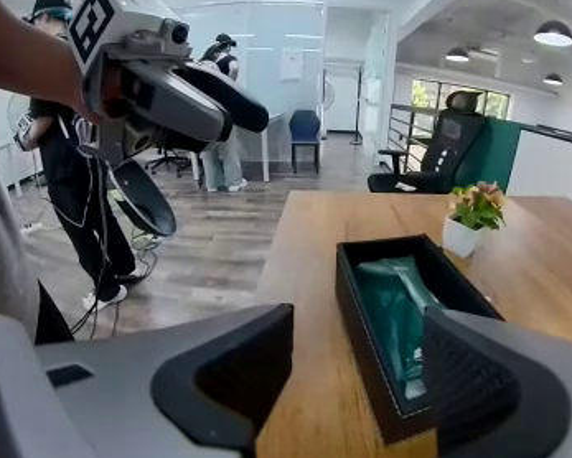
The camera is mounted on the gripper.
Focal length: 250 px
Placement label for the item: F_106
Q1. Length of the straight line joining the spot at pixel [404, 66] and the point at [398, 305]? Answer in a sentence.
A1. The distance from the spot at pixel [404, 66] to the point at [398, 305] is 5.64 m.

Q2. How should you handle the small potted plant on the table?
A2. Grip it gently by its white pot and keep it upright so the flowers aren't crushed.

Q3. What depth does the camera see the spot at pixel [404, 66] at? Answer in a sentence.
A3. The spot at pixel [404, 66] is at a depth of 4.06 m.

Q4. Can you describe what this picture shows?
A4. A gripper's jaws are over a wooden table with an open black box and a small potted plant, in a bright office where people stand in the background.

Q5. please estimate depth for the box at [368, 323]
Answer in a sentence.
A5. The image puts the box at [368, 323] at a depth of 0.21 m.

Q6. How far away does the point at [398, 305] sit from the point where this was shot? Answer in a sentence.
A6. The point at [398, 305] is at a depth of 0.22 m.

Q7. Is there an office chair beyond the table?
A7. Yes, a black one.

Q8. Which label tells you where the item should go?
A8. F_106

